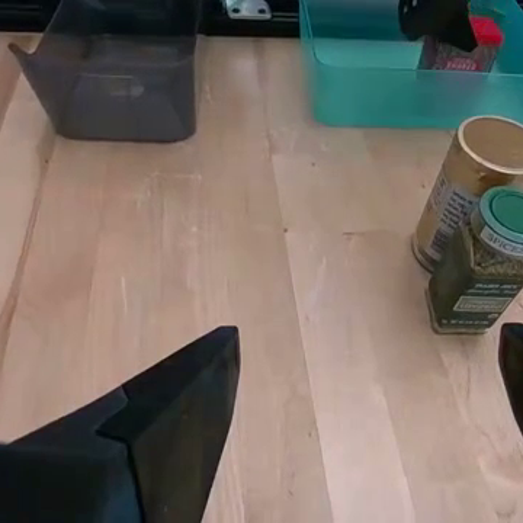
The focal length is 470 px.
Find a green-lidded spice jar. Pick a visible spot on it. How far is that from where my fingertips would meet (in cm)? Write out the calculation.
Where the fingertips would meet: pixel (366, 344), depth ~ 10.9 cm
Green-lidded spice jar: pixel (488, 266), depth ~ 27.4 cm
Forward = object depth - fingertip depth = 27.4 - 10.9 = 16.5 cm
Right of the fingertips ~ 8.7 cm
Down from the fingertips ~ -1.7 cm
Distance = sqrt(forward**2 + right**2 + down**2) = sqrt(16.5**2 + 8.7**2 + (-1.7)**2) = 18.7 cm
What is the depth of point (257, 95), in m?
0.485
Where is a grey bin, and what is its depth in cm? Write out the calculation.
Pixel: (108, 70)
Edge pixels: (22, 71), (193, 71)
Span in pixels = 193 - 22 = 171 px
Actual span ~ 12.8 cm
Depth = focal length * actual span / span in pixels = 470 * 12.8 / 171 = 35.2 cm
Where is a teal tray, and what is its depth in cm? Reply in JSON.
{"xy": [372, 92], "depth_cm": 43.9}
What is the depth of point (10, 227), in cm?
34.9
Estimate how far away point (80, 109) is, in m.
0.386
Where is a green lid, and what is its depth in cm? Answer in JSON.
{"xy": [517, 231], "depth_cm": 25.8}
